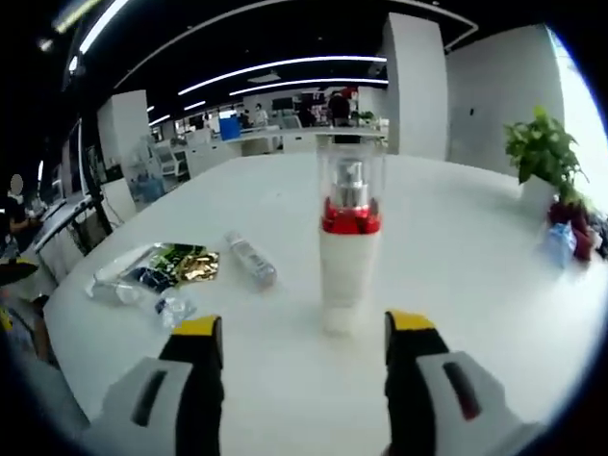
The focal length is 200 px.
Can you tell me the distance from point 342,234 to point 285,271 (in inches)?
6.38

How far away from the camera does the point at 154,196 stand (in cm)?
277.1

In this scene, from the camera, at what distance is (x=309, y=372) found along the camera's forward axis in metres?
0.14

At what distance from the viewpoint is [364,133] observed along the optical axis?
222.9 cm

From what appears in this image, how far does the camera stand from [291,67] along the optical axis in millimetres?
4227

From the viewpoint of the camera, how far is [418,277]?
22.6 cm

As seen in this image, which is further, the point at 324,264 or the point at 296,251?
the point at 296,251

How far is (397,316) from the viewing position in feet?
0.31

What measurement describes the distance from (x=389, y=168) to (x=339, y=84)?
5.54 metres

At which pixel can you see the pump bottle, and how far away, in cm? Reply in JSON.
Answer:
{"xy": [349, 242], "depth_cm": 11.8}

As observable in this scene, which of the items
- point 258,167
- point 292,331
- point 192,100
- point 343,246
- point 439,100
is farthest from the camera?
point 192,100

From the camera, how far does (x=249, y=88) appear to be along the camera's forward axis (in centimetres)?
464.6

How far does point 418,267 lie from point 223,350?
260mm

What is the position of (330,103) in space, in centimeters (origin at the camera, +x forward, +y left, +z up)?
(352.4, -54.2, 254.4)

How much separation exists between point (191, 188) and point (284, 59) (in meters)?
4.63

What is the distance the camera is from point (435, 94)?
1.67 m

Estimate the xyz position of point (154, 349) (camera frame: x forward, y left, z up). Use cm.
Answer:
(14.8, 16.9, -13.8)

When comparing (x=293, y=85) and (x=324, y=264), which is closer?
(x=324, y=264)
